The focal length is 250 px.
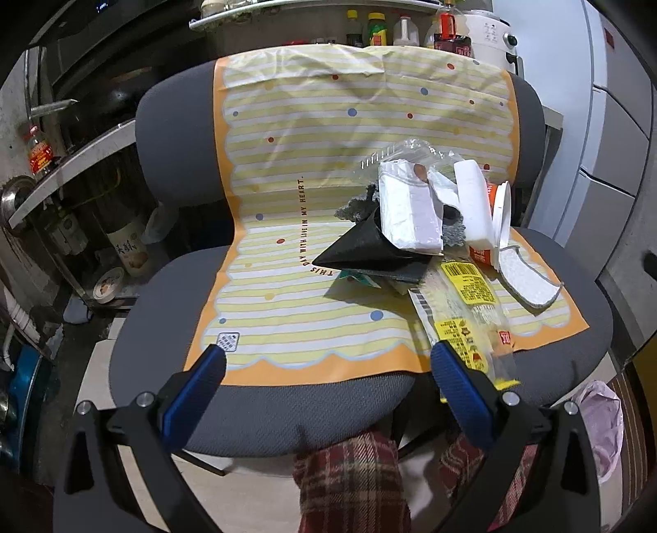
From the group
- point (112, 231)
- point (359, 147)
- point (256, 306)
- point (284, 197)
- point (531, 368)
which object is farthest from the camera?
point (112, 231)

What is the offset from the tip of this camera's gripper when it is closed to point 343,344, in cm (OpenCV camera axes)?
(1.7, 3.9, 13.7)

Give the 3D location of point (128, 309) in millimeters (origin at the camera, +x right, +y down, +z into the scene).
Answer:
(-887, 147, 861)

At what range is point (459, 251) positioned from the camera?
26.9cm

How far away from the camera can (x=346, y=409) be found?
220 millimetres

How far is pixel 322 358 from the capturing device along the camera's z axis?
259 mm

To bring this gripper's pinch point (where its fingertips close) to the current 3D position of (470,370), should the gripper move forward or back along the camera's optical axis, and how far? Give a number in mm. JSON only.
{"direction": "back", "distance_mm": 48}

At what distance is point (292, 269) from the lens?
14.78 inches

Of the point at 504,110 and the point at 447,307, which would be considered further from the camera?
the point at 504,110

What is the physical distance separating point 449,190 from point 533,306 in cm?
20.7

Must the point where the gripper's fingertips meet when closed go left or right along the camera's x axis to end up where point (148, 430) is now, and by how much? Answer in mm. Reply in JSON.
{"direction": "left", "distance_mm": 51}

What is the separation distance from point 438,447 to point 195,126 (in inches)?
36.26

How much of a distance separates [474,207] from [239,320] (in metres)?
0.318

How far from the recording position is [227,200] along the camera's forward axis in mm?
435

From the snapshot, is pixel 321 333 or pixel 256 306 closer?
pixel 321 333

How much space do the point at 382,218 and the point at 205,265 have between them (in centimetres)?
31.0

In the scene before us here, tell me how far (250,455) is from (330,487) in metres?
0.091

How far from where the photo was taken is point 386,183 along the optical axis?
0.272m

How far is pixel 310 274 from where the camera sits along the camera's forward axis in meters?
0.363

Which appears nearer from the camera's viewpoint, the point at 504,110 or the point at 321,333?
the point at 321,333

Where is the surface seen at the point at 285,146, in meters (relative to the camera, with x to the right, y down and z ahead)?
(-0.071, -0.219, 0.382)

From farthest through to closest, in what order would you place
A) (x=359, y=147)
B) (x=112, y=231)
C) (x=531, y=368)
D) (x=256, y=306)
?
(x=112, y=231), (x=359, y=147), (x=256, y=306), (x=531, y=368)

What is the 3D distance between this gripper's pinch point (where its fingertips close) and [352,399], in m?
0.128

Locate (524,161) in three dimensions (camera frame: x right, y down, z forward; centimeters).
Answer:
(41.8, -24.5, 37.3)

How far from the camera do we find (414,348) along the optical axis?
25.4 centimetres

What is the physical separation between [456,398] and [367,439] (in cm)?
20.0

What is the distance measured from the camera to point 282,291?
0.343 m
